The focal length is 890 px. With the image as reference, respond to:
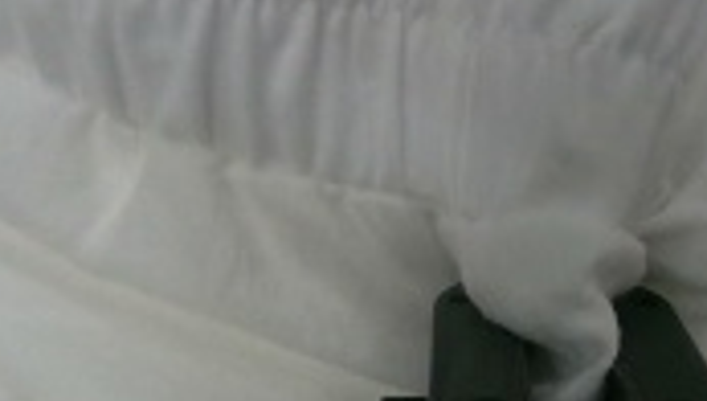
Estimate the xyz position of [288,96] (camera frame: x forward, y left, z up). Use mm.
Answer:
(124, 8, 14)

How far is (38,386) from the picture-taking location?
124 mm

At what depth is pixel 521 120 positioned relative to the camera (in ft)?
0.34

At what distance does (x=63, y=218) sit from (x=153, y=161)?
0.051 ft

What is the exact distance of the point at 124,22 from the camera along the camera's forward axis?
0.433ft

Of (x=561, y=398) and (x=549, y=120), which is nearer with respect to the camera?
(x=561, y=398)

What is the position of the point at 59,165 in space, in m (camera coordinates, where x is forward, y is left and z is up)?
(0.139, 0.043, 0.005)

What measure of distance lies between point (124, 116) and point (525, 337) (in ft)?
0.25

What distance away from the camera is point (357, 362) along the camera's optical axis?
0.12 m

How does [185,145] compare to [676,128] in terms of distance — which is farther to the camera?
[185,145]

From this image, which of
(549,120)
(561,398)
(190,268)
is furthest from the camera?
(190,268)

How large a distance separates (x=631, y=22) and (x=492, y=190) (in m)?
0.03

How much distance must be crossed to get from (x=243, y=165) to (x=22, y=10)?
0.04m

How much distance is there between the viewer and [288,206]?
0.416 ft

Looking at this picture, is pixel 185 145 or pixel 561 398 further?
pixel 185 145

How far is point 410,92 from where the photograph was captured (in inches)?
4.51

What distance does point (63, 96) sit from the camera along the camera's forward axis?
144 millimetres

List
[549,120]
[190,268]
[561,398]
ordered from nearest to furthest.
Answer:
1. [561,398]
2. [549,120]
3. [190,268]

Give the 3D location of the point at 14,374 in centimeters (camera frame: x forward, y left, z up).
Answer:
(12.6, 4.6, -2.4)

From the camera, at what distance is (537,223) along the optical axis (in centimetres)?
9.9

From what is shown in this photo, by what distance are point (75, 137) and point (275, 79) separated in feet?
0.12

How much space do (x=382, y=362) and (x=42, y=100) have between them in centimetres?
6.8

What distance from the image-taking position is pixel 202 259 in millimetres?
128
